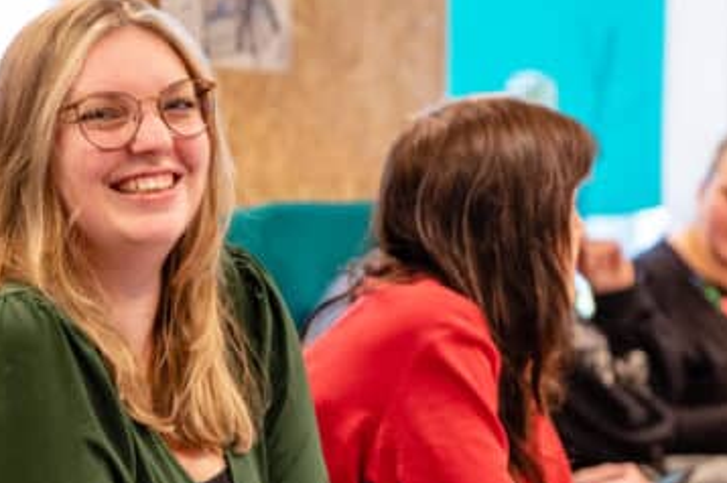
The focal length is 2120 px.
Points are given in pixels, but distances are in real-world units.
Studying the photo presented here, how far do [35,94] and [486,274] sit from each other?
2.69 ft

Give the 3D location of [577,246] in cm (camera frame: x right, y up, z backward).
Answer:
(31, -1, -311)

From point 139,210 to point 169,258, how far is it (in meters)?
0.12

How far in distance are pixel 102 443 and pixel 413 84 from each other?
3513 mm

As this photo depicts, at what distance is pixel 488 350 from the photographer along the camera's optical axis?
2.87 metres

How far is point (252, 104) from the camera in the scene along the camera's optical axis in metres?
4.68

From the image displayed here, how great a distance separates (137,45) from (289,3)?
2.40m

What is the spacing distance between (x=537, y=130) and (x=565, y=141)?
46mm

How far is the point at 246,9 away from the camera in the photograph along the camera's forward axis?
15.2 feet

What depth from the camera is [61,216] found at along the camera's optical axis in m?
2.43

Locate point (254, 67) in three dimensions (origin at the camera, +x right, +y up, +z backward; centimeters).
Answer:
(-24, 38, -469)

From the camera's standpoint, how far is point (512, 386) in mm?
3021

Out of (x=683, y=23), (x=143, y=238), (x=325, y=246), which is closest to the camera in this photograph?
(x=143, y=238)

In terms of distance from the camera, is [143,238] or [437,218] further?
[437,218]

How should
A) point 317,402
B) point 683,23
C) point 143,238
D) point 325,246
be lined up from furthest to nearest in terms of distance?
point 683,23, point 325,246, point 317,402, point 143,238

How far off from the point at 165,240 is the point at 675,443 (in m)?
2.83

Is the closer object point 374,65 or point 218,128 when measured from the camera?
point 218,128

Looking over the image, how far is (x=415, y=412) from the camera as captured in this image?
2778 mm

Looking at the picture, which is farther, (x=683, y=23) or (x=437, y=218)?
(x=683, y=23)

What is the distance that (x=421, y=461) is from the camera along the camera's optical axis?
2.75m

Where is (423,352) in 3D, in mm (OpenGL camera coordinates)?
(79, -146, -2804)

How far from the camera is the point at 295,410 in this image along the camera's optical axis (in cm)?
256

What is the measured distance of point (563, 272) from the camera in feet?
10.0
